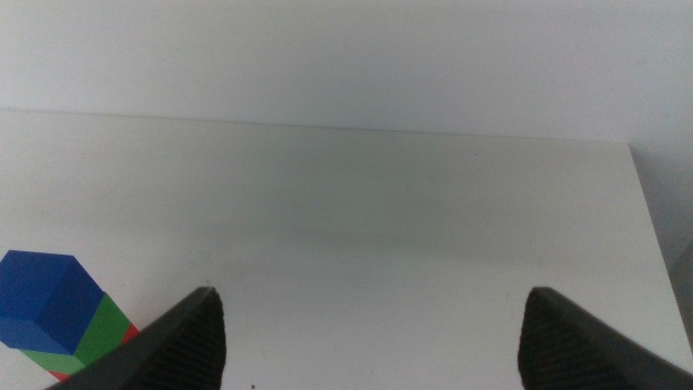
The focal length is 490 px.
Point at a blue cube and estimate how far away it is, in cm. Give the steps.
Pixel: (51, 294)
Endpoints: (45, 351), (53, 255)
Apparent size = √((53 - 45)² + (351 - 255)²) = 96 px
Physical size ≈ 6.7 cm
Depth = focal length × physical size / apparent size = 490 × 6.7 / 96 = 34.2 cm
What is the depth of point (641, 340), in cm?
43.0
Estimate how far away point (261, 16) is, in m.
0.557
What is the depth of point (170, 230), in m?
0.553
